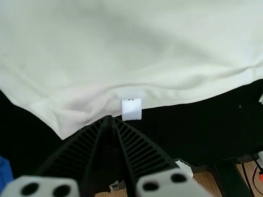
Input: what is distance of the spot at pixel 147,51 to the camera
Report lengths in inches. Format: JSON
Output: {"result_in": 5.9}
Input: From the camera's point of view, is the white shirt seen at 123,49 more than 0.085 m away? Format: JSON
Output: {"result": true}
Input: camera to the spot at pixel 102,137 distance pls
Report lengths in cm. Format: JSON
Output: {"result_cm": 10.9}
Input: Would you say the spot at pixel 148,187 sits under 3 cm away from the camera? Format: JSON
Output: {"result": false}
